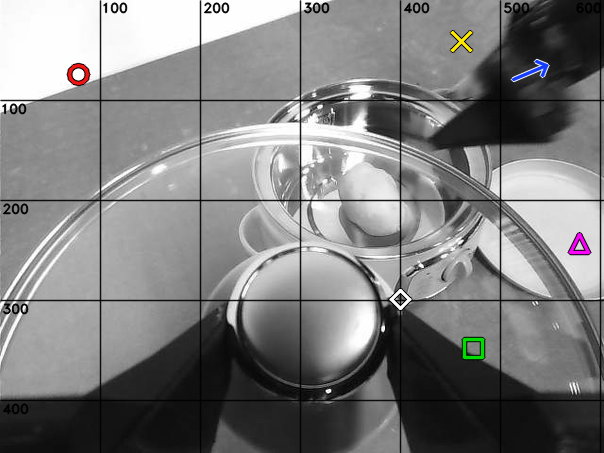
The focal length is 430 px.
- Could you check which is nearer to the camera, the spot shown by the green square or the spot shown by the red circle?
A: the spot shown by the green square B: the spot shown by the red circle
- A
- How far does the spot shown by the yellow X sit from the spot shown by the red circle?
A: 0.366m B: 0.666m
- B
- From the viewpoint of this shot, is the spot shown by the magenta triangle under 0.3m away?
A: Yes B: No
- B
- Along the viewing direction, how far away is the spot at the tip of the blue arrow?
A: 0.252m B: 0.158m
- A
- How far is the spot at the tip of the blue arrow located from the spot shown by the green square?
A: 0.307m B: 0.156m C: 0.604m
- A
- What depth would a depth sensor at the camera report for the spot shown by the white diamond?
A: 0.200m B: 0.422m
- B
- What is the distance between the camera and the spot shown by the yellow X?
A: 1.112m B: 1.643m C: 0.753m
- C
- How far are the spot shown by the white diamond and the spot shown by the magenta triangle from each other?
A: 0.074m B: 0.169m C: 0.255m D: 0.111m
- C
